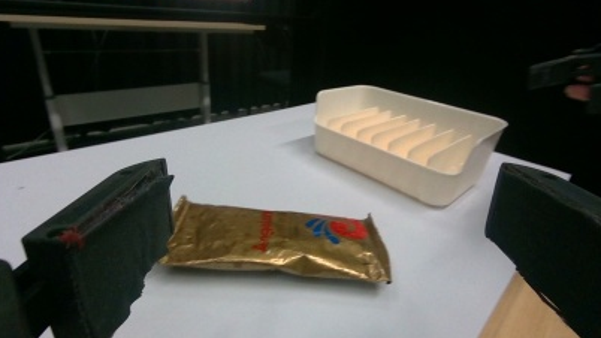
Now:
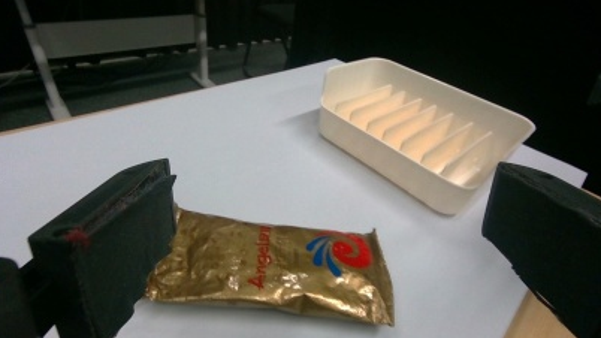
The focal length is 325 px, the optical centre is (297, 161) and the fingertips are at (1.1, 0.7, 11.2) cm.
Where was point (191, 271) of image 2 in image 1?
[199, 244]
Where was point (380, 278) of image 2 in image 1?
[377, 248]
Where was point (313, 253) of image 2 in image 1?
[312, 228]
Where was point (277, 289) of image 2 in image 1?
[279, 252]
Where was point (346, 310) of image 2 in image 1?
[344, 268]
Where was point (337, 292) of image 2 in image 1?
[335, 255]
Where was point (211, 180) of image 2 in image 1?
[215, 186]
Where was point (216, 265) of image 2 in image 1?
[222, 237]
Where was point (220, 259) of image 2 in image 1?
[226, 232]
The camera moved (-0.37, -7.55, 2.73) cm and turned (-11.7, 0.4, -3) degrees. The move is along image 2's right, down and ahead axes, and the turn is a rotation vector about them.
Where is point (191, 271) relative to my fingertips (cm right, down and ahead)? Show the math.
Match in image 1: (199, 244)
Lens distortion: small
Corrected for the turn = (199, 244) rotated by (11.7, -0.4, 3) degrees = (197, 171)
Parallax in y = 171 - 271 = -100 px
Pixels from centre = 171 - 161 = 10 px
Depth = (focal length * move down - pixels from centre * move ahead) / parallax = (325 * (-7.55) - 10 * 2.73) / (-100) = (-2453.75 - 27.3) / (-100) = -2481.05 / (-100) = 24.8 cm
Right of the camera: about -8.2 cm
Down from the camera: about 8.5 cm
Offset = (right, down, depth) - fingertips = (-8.2, 8.5, 24.8) - (1.1, 0.7, 11.2) = (-9.3, 7.8, 13.6) cm
Between the fingers? no
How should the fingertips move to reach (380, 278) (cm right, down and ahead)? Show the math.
Match in image 1: (377, 248)
Lens distortion: small
Corrected for the turn = (377, 248) rotated by (11.7, -0.4, 3) degrees = (369, 183)
Parallax in y = 183 - 278 = -95 px
Pixels from centre = 183 - 161 = 22 px
Depth = (focal length * move down - pixels from centre * move ahead) / parallax = (325 * (-7.55) - 22 * 2.73) / (-95) = (-2453.75 - 60.06) / (-95) = -2513.81 / (-95) = 26.5 cm
Right of the camera = (x - centre x) * depth / focal length = (380 - 297) * 26.5 / 325 = 6.8 cm
Down from the camera = (y - centre y) * depth / focal length = (278 - 161) * 26.5 / 325 = 9.5 cm
Offset = (right, down, depth) - fingertips = (6.8, 9.5, 26.5) - (1.1, 0.7, 11.2) = (5.7, 8.8, 15.3) cm
Between the fingers? no
